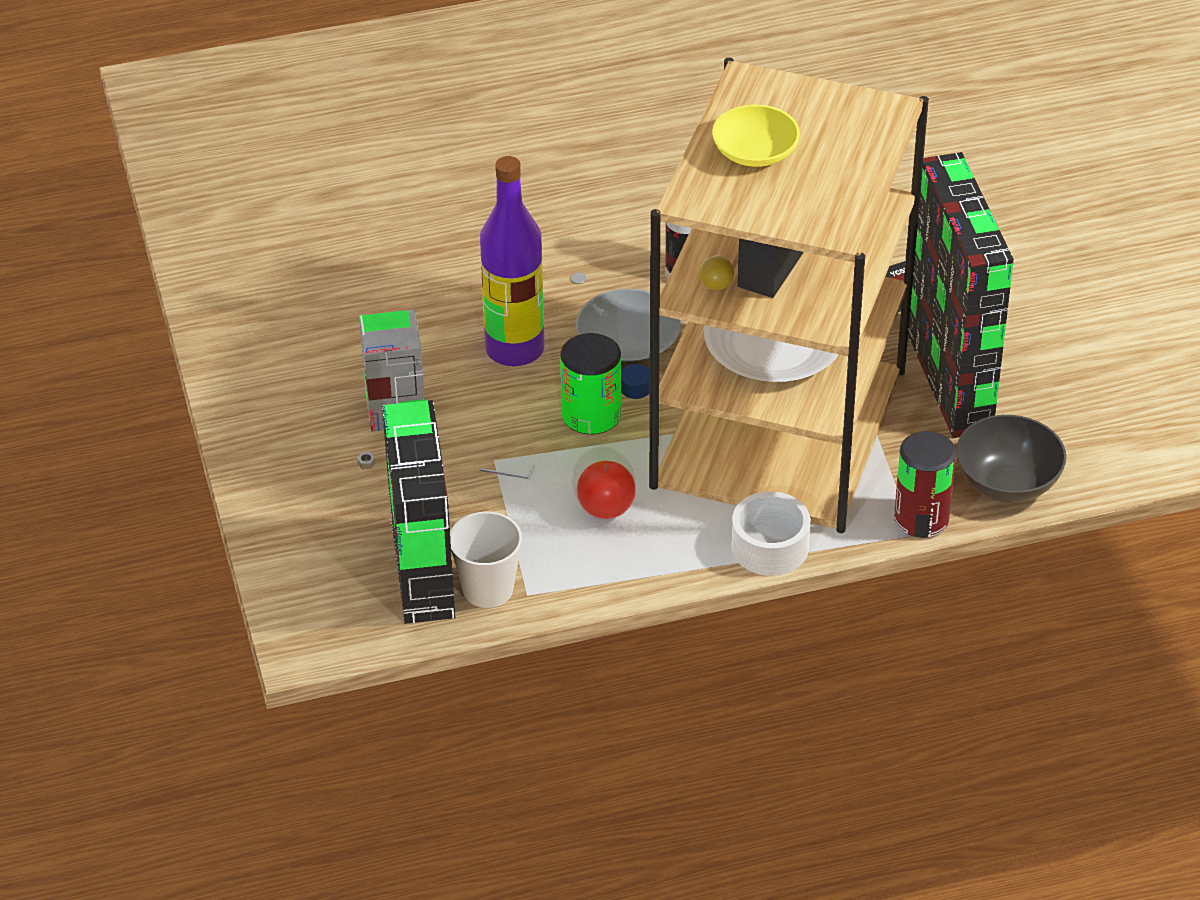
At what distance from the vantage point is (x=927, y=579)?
15.984ft

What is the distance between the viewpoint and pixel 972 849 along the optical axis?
449.8 centimetres

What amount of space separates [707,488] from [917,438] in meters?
0.269

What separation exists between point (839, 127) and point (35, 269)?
2272 mm

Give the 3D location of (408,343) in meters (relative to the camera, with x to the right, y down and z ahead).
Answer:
(-0.232, -0.129, 3.718)

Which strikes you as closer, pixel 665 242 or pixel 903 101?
pixel 903 101

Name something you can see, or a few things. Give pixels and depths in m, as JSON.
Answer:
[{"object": "bottle", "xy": [512, 274], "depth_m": 3.769}, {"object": "bowl", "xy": [626, 322], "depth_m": 3.930}]

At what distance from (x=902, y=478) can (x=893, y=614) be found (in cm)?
123.1

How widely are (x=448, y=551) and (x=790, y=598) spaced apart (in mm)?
1431

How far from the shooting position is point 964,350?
367.8 centimetres

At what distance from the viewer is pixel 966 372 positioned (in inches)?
145.89

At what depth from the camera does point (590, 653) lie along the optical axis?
476.9cm

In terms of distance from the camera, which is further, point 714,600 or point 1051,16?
point 1051,16

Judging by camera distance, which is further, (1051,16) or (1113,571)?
(1113,571)

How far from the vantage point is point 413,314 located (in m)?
3.754

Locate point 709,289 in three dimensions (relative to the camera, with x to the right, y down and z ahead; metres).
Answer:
(0.126, -0.185, 3.539)

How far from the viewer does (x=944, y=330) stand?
3.739m

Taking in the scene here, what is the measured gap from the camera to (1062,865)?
14.687 ft
